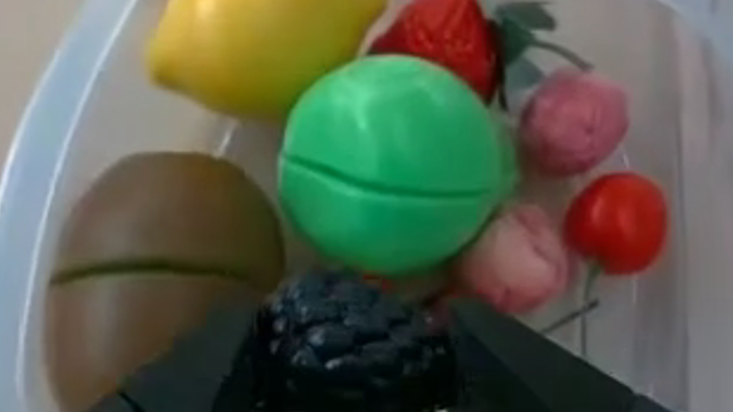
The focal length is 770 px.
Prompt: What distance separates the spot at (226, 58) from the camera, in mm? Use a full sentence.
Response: The camera sees the spot at (226, 58) at a depth of 180 mm.

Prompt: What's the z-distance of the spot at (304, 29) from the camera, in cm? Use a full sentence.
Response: Measured from the camera, the spot at (304, 29) is 18.7 cm away.

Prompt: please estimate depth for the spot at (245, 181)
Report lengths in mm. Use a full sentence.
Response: Along the camera's viewing axis, the spot at (245, 181) is 171 mm out.

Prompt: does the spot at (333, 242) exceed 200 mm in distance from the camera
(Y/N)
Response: N

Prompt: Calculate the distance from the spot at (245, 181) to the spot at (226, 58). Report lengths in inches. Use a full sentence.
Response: The direct distance between the spot at (245, 181) and the spot at (226, 58) works out to 1.2 in.

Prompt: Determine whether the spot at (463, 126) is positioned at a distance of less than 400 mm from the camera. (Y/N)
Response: Y

